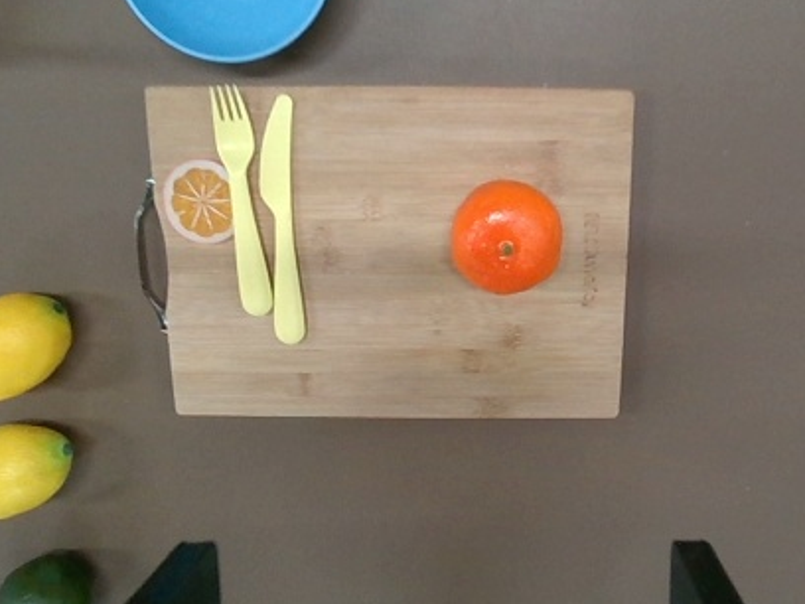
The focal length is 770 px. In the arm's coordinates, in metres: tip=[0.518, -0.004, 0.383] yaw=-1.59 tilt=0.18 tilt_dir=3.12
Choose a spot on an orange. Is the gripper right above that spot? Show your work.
Orange: at (510, 229)
Where the gripper would land: (479, 227)
Error right in the picture ≈ 0.019 m
Error up in the picture ≈ -0.002 m
Picture right, in the arm's axes = (cos(yaw), sin(yaw)) = (cos(-1.59), sin(-1.59)) = (-0.019, -1.000)
Picture up, in the arm's axes = (-sin(yaw), cos(yaw)) = (1.000, -0.019)
Move = error right × picture right + error up × picture up = 0.019 × (-0.019, -1.000) + (-0.002) × (1.000, -0.019) = (-0.002, -0.019) m
Target = tip + move = (0.518, -0.004) + (-0.002, -0.019) = (0.516, -0.023) m
Length of the move = √((-0.002)² + (-0.019)²) = 0.019 m
Lined up (within 0.02 m)? 0.019 < 0.02, so yes
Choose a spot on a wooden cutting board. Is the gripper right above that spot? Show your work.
Wooden cutting board: at (403, 340)
Where the gripper would land: (479, 227)
Error right in the picture ≈ -0.058 m
Error up in the picture ≈ -0.093 m
Picture right, in the arm's axes = (cos(yaw), sin(yaw)) = (cos(-1.59), sin(-1.59)) = (-0.019, -1.000)
Picture up, in the arm's axes = (-sin(yaw), cos(yaw)) = (1.000, -0.019)
Move = error right × picture right + error up × picture up = -0.058 × (-0.019, -1.000) + (-0.093) × (1.000, -0.019) = (-0.092, 0.060) m
Target = tip + move = (0.518, -0.004) + (-0.092, 0.060) = (0.426, 0.056) m
Length of the move = √((-0.092)² + 0.060²) = 0.110 m
Lined up (within 0.02 m)? 0.110 ≥ 0.02, so no
